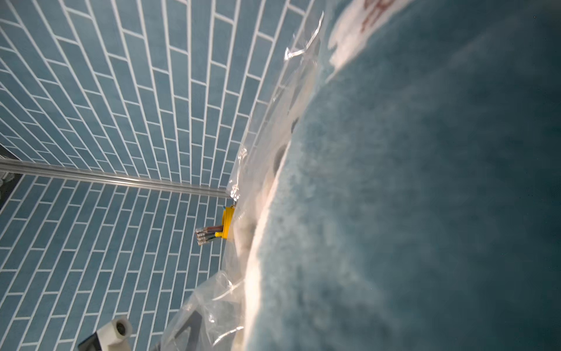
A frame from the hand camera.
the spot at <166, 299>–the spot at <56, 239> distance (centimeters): 42
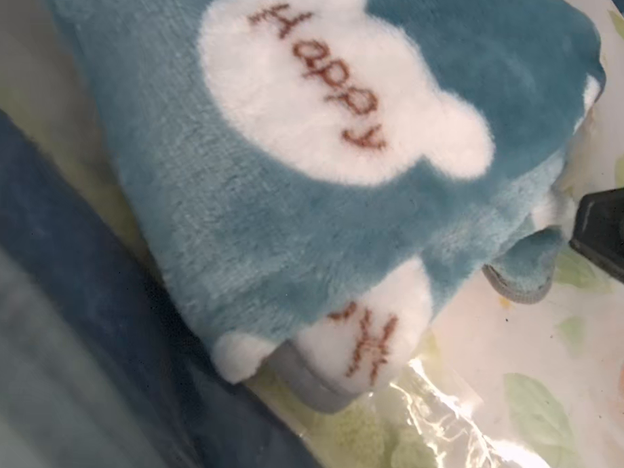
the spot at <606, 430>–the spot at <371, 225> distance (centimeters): 20
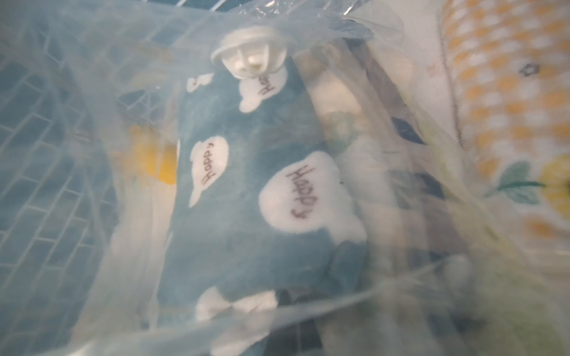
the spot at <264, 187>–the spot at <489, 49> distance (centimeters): 27
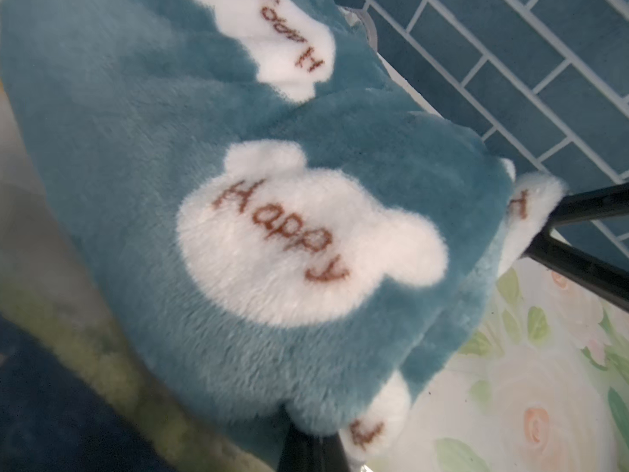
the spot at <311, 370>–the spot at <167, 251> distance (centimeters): 5
